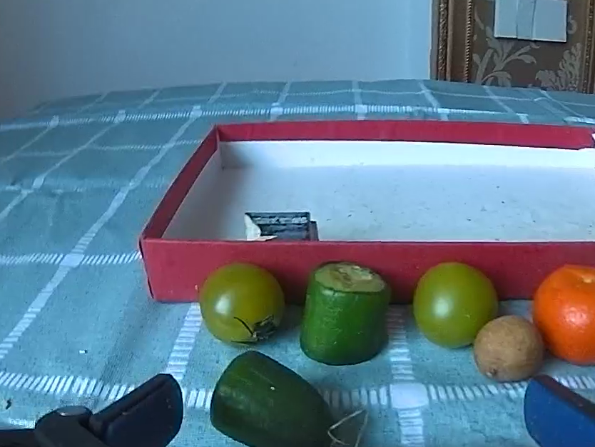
(1) Suppose the green tomato located at (454, 298) gets carried past the cucumber stub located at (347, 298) to its far side. Would it go right or left across the image? Return JSON.
Solution: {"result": "left"}
(2) Mirror this picture across its horizontal midline: is the green tomato located at (454, 298) now left or right of centre? Return JSON.
Solution: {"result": "right"}
(3) Should a gripper that must stay clear of the cucumber stub avoid moving left from the orange located at (581, 308), as seen by the camera? Return JSON.
Solution: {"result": "yes"}
(4) A hand reaching in from which edge of the photo is less likely to knock the orange located at (581, 308), left or right? Return JSON.
Solution: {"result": "left"}
